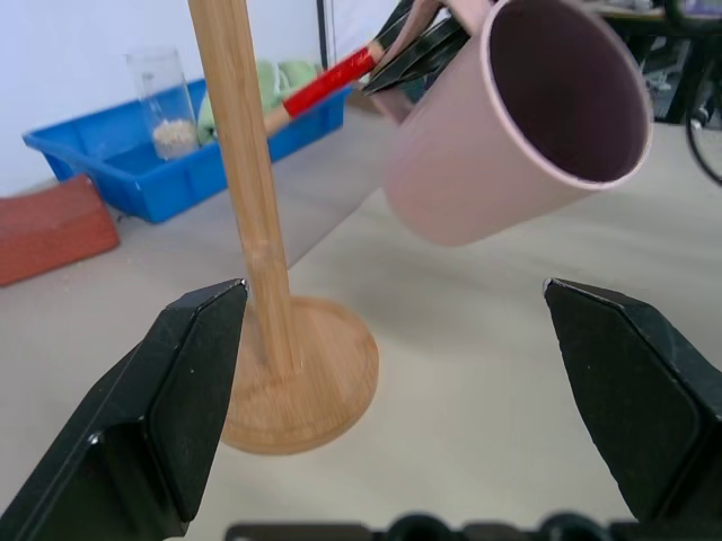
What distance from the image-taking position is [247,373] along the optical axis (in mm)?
299

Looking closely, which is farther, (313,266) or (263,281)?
(313,266)

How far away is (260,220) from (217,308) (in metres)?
0.146

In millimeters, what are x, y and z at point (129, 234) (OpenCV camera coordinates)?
(-239, -37, 460)

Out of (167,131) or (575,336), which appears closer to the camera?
(575,336)

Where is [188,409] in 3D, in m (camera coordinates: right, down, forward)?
(-0.027, 0.022, 0.069)

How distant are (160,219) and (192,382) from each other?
444mm

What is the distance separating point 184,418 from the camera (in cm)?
6.7

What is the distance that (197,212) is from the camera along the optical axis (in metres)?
0.487

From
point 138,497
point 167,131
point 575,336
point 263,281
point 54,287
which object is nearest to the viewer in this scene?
point 138,497

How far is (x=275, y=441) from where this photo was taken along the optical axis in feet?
0.870

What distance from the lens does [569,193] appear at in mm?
170

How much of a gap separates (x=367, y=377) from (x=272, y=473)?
0.275ft

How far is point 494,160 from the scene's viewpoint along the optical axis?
0.170 meters

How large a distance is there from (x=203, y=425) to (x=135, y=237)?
17.21 inches

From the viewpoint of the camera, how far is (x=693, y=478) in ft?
0.198

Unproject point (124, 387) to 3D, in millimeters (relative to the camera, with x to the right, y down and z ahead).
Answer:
(-33, 16, 62)

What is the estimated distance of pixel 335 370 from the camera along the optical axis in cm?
30.3

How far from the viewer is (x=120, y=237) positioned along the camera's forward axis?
0.457 metres

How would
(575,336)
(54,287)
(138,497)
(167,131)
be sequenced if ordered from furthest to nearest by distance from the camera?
(167,131) → (54,287) → (575,336) → (138,497)

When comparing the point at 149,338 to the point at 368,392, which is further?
the point at 368,392

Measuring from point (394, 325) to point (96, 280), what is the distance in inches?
10.89

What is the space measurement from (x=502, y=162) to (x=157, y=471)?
0.150m
